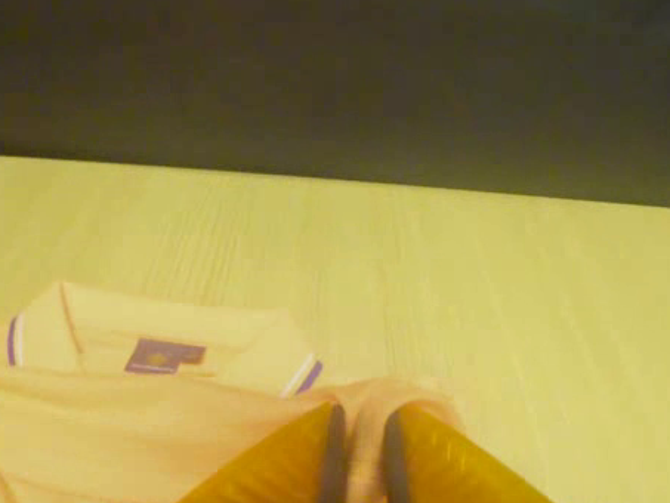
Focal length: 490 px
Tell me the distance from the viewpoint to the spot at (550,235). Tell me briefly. The depth of the spot at (550,235) is 36.2 cm.
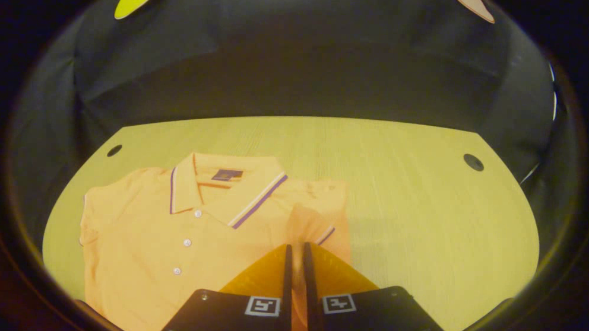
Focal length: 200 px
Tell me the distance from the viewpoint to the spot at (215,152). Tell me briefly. The depth of the spot at (215,152) is 31.0 cm.
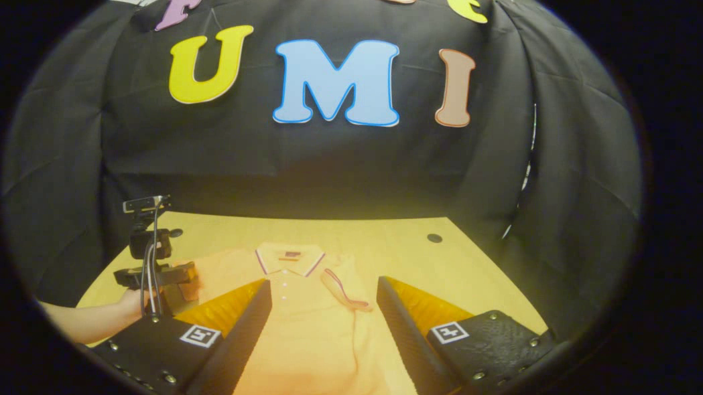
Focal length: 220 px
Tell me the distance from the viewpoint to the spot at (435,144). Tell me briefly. The depth of the spot at (435,144) is 64.4 cm.
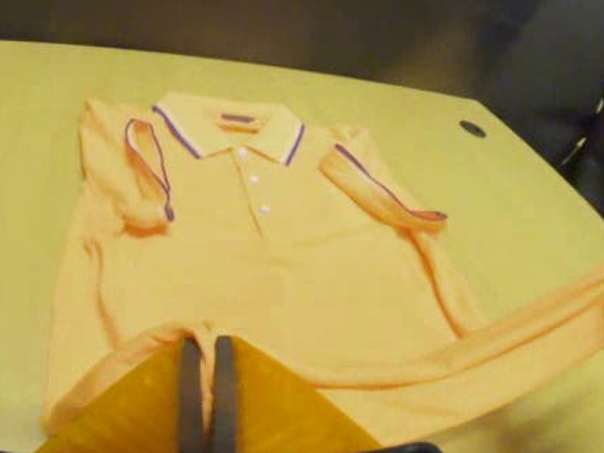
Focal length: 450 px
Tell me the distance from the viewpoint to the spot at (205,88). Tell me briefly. The depth of the spot at (205,88) is 56.8 cm.
